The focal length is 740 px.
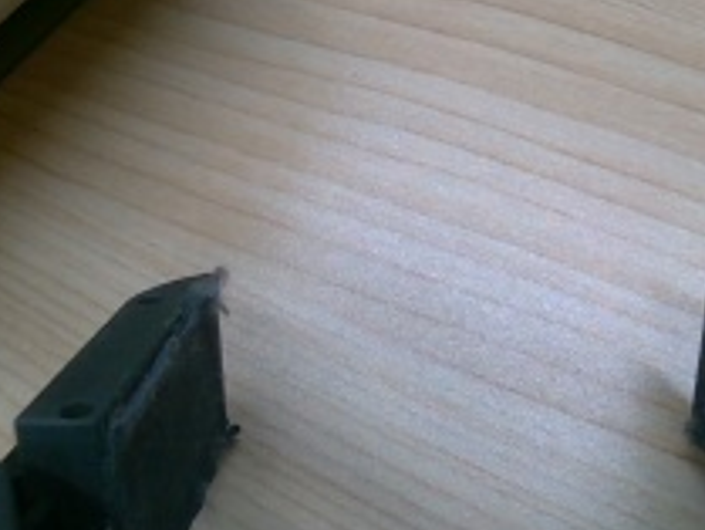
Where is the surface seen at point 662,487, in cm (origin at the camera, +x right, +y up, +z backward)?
(4.8, -3.4, -10.9)

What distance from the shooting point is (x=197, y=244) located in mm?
136

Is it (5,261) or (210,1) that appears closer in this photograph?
(5,261)

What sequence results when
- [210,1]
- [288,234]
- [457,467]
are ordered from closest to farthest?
[457,467], [288,234], [210,1]

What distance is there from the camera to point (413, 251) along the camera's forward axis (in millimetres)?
132

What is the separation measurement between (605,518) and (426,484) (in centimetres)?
2.7

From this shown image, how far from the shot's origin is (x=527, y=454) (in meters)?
0.113

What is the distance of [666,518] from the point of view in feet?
0.352

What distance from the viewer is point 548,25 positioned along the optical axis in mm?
157

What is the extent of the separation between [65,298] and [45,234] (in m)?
0.015

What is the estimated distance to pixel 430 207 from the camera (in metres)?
0.136

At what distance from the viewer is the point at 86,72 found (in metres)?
0.159

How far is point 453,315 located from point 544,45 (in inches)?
2.61

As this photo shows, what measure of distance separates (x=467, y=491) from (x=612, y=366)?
32mm

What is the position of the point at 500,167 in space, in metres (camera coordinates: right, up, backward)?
(0.029, 0.019, -0.139)

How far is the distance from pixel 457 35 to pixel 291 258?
0.063 meters

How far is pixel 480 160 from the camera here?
0.141 metres

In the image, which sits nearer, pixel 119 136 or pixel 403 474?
pixel 403 474

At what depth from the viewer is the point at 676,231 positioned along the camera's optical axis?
130 millimetres

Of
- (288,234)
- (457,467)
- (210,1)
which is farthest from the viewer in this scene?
(210,1)

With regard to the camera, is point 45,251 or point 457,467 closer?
point 457,467

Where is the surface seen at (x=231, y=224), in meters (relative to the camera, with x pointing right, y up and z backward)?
(-0.022, 0.007, -0.137)

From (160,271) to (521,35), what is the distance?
90mm
